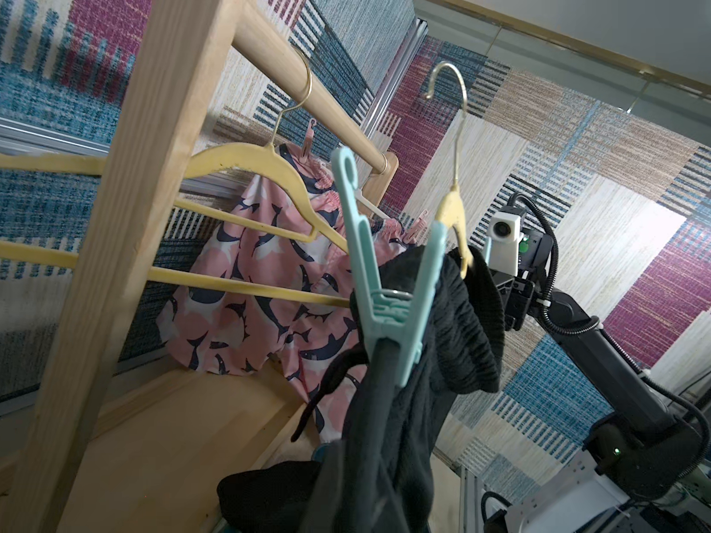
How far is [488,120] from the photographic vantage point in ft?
2.487

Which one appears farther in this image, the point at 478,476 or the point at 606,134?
the point at 478,476

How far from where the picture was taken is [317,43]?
1.814 feet

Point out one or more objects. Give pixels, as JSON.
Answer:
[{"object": "mint clothespin", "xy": [373, 278]}]

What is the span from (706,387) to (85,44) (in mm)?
1199

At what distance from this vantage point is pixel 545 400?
75.1 centimetres

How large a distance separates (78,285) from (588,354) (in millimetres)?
616

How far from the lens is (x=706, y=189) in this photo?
0.623 metres

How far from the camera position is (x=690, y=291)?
0.647 metres

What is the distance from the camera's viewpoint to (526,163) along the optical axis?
28.82 inches

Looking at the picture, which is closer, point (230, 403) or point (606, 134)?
point (230, 403)

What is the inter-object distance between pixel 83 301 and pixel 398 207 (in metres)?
0.748

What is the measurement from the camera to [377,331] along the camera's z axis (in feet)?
0.344

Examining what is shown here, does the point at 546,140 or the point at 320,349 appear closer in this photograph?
the point at 320,349

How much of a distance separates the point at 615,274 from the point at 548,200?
217mm

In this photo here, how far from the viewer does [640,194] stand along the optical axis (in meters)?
0.660

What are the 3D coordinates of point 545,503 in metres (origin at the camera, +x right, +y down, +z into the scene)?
(0.324, 0.377, 0.517)

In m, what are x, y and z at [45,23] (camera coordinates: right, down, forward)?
(-0.298, -0.220, 0.282)
